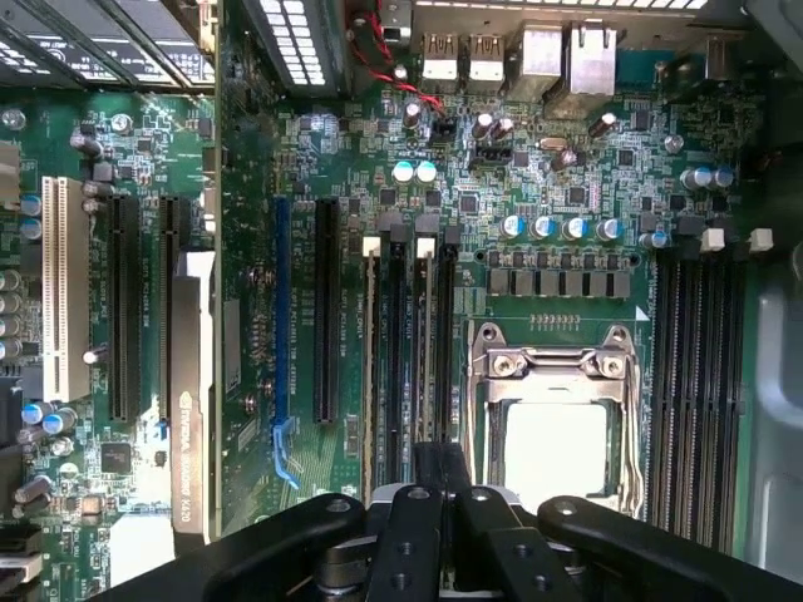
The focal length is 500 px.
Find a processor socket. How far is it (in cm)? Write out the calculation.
Pixel: (561, 404)
Endpoints: (485, 418), (637, 420)
Apparent size = √((637 − 485)² + (420 − 418)²) = 152 px
Actual size ≈ 6.7 cm
Distance = focal length × actual size / apparent size = 500 × 6.7 / 152 = 22.0 cm
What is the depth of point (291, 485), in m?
0.21
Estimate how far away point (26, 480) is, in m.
0.20
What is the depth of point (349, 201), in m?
0.20
